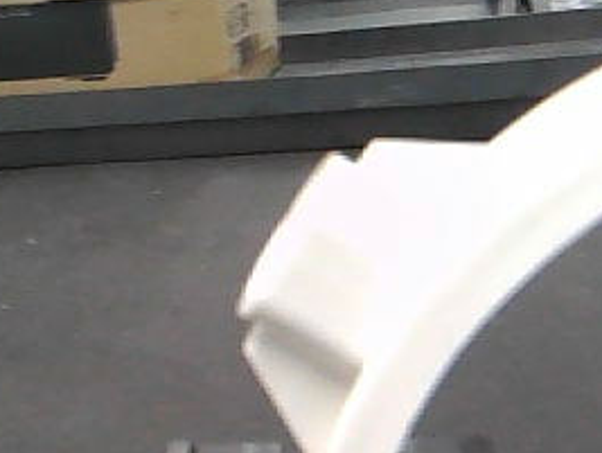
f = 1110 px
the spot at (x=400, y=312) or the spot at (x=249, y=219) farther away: spot at (x=249, y=219)
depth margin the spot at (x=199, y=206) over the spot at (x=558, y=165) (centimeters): 90.0
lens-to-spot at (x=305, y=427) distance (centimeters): 9.8
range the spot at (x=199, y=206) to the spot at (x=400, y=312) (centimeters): 90.5
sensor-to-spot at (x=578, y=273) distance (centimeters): 79.5
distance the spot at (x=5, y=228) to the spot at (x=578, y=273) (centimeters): 50.5
